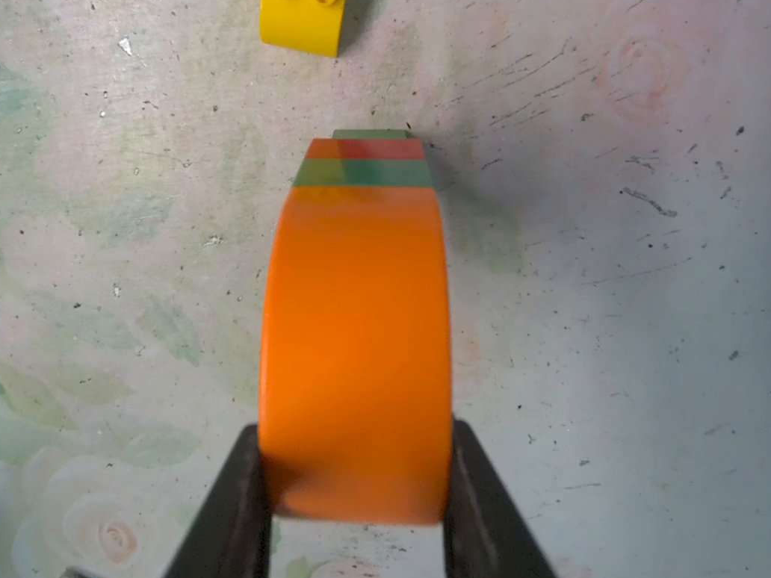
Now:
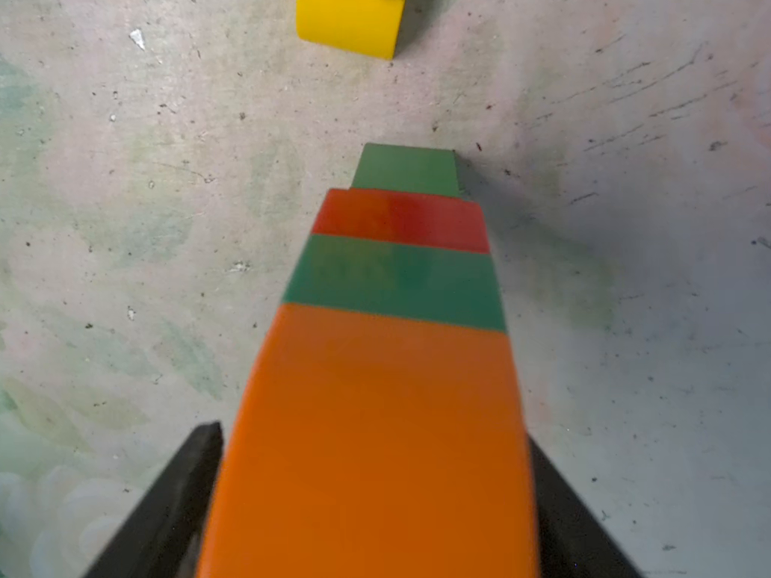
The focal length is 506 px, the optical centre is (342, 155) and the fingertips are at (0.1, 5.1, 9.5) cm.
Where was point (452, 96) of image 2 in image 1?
[385, 86]
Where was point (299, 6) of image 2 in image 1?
[261, 16]
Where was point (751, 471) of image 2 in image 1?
[640, 385]
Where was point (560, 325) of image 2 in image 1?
[482, 272]
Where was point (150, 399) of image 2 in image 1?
[133, 371]
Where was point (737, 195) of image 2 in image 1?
[605, 155]
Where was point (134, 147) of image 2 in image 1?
[121, 139]
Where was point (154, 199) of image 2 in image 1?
[138, 183]
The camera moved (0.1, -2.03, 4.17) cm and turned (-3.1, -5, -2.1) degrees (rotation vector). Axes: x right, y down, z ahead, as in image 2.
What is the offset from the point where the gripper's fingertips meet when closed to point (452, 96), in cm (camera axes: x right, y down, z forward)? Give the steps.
In image 1: (385, 86)
Lens distortion: small
Corrected for the turn = (385, 86) rotated by (3.1, 5, 2.1) degrees = (434, 59)
Shift in y = 59 - 96 = -37 px
Pixels from centre = 59 - 155 = -96 px
Depth = (focal length * move down - pixels from centre * move ahead) / shift = (506 * (-2.03) - (-96) * 4.17) / (-37) = (-1027.18 - (-400.32)) / (-37) = -626.86 / (-37) = 16.9 cm
Right of the camera ~ 3.7 cm
Down from the camera ~ -1.8 cm
Offset = (right, down, depth) - fingertips = (3.7, -1.8, 16.9) - (0.1, 5.1, 9.5) = (3.6, -6.9, 7.4) cm
Between the fingers? no
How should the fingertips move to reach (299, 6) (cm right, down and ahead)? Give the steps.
In image 1: (261, 16)
Lens distortion: small, but non-square pixels can throw off triangulation
Estimated depth ~ 15.5 cm
Right of the camera ~ -1.3 cm
Down from the camera ~ -4.3 cm
Offset = (right, down, depth) - fingertips = (-1.3, -4.3, 15.5) - (0.1, 5.1, 9.5) = (-1.4, -9.4, 6.0) cm
Between the fingers? no
